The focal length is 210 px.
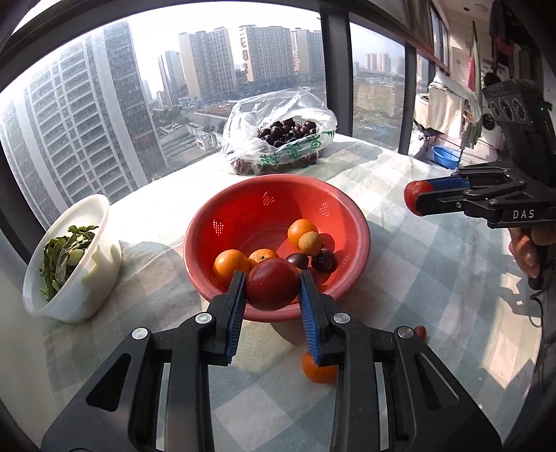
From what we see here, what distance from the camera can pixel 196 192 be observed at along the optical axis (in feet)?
1.301

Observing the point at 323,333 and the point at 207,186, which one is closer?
the point at 323,333

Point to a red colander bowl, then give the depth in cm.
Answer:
[221, 222], 26.6 cm

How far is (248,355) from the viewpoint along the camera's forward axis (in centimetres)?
17.5

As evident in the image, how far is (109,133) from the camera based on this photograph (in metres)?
0.360

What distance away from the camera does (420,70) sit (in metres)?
1.432

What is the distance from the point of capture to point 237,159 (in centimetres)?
40.5

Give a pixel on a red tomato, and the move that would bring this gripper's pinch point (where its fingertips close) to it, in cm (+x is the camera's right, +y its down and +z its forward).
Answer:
(272, 284), offset (0.1, -0.4, -2.6)

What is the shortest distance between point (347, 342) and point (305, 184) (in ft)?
0.749

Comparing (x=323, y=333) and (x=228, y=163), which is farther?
(x=228, y=163)

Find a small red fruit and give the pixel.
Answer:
(421, 332)

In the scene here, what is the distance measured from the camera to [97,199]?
0.264 metres

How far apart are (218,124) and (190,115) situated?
89 millimetres

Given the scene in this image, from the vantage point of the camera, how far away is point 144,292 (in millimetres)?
233

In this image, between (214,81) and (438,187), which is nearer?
(438,187)

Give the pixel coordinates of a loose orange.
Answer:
[317, 370]

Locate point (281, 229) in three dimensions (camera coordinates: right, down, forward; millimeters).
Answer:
(14, 10, 291)

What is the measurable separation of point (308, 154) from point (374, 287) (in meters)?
0.278

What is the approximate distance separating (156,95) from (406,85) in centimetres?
177.7

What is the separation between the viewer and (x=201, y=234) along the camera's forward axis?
0.234 m

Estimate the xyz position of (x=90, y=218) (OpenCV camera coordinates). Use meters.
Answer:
(-0.324, -0.007, 0.284)
